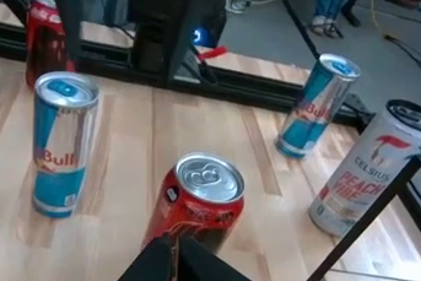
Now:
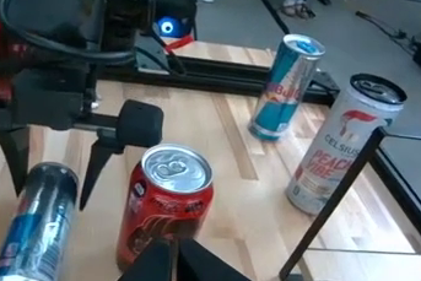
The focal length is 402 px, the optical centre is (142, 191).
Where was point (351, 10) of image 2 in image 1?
[380, 33]
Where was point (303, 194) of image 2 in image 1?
[327, 214]
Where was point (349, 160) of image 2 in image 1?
[378, 184]
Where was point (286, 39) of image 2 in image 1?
[322, 59]
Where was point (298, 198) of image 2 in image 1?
[321, 218]
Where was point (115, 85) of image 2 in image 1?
[146, 89]
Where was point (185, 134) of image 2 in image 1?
[213, 143]
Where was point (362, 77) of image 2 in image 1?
[399, 103]
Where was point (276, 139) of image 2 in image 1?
[302, 156]
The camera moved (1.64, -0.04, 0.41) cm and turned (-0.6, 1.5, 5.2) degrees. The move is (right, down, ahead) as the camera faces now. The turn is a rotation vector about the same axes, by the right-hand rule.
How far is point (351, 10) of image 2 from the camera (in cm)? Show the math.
Match in image 1: (380, 33)
Lens distortion: small
With the camera's turn undone = (380, 33) rotated by (0.6, -1.5, -5.2) degrees = (352, 10)
Shift in x = 352 − 351 = 1 px, too small to triangulate
Estimated depth ≈ 365.2 cm
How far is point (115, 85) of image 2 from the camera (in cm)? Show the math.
Match in image 1: (146, 89)
Lens distortion: small
With the camera's turn undone = (146, 89) rotated by (0.6, -1.5, -5.2) degrees = (126, 85)
Shift in x = 126 − 115 = 11 px
Pixels from centre = 126 − 142 = -16 px
Depth = (focal length × move right − pixels from centre × move ahead) ÷ shift = (402 × 1.64 − (-16) × 0.41) ÷ 11 = (659.28 − (-6.56)) ÷ 11 = 665.84 ÷ 11 = 60.5 cm
